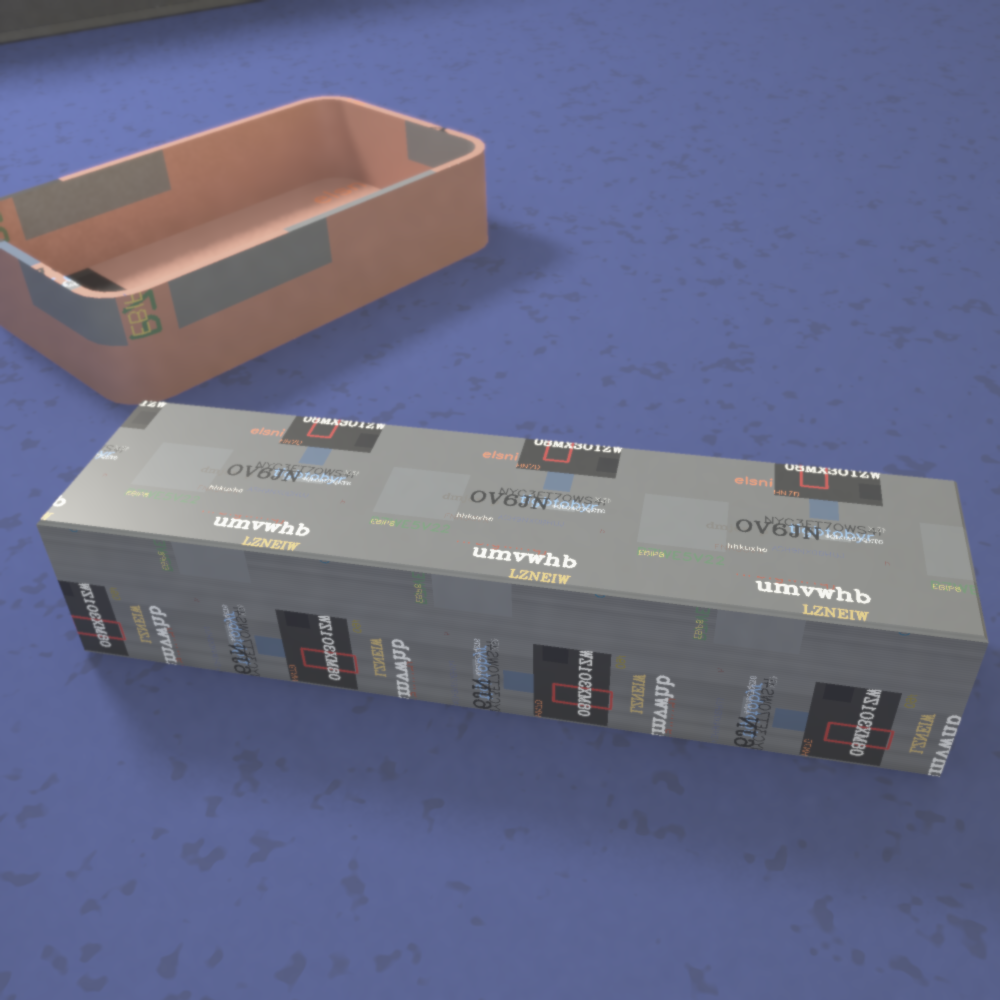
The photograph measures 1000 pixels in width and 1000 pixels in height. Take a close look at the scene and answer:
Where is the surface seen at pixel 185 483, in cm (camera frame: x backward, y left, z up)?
(-21.6, 6.4, 0.3)

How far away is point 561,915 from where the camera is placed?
0.180 m

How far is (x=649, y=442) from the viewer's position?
0.941ft

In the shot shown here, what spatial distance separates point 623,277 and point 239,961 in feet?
0.841

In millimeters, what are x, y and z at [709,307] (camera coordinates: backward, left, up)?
(-345, -68, 62)

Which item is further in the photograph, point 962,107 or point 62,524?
point 962,107

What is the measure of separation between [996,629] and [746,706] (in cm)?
6.9

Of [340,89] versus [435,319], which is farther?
[340,89]

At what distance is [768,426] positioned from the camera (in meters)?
0.291

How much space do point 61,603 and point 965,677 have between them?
0.624 ft

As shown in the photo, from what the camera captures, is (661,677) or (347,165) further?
(347,165)

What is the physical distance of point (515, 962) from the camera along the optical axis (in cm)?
17.4

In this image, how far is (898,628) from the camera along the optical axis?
17.9cm

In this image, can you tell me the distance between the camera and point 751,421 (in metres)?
0.293

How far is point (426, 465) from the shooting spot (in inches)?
8.62

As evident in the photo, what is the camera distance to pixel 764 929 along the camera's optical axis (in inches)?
6.96
